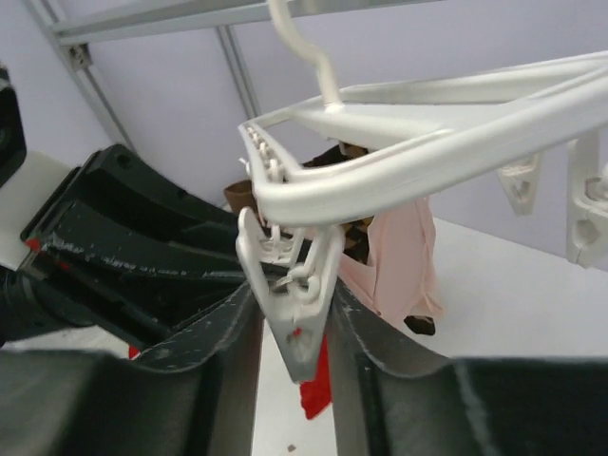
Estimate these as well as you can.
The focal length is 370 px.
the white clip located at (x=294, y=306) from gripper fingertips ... 3 cm
